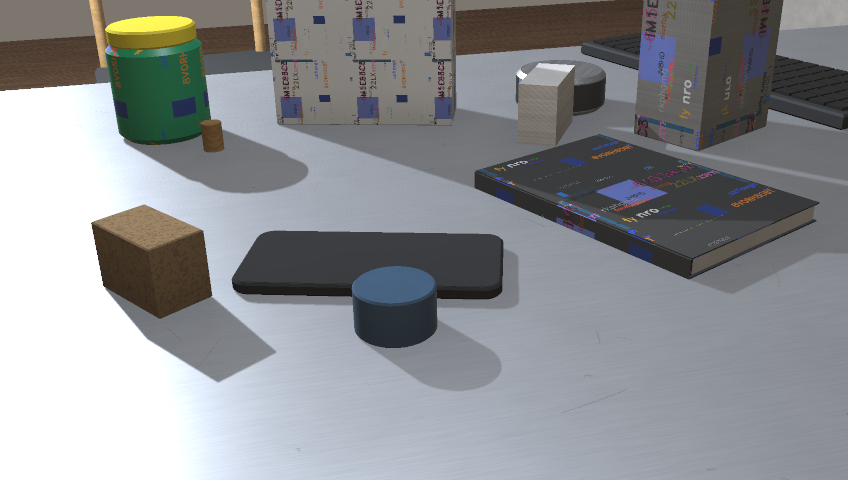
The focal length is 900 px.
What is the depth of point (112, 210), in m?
0.65
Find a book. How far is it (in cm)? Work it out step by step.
Pixel: (648, 202)
Endpoints: (503, 163), (765, 244)
Span in the image = sqrt((765 - 503)^2 + (244 - 163)^2) = 274 px
Physical span ≈ 20.0 cm
Distance from the camera = focal length * physical span / span in the image = 900 * 20.0 / 274 = 65.7 cm
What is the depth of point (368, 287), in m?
0.47
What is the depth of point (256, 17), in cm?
226.0
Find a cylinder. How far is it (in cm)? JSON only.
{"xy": [212, 135], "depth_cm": 75.9}
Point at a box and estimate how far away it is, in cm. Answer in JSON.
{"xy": [152, 260], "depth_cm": 48.8}
